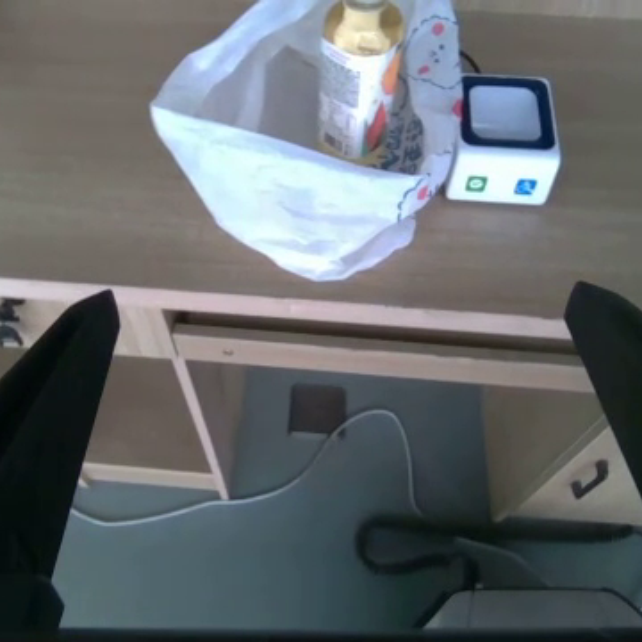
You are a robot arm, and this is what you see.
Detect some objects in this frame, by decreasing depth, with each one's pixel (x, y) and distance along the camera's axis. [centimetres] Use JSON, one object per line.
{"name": "white plastic bag", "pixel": [238, 115], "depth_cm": 58.4}
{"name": "beverage bottle", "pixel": [361, 43], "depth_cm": 48.4}

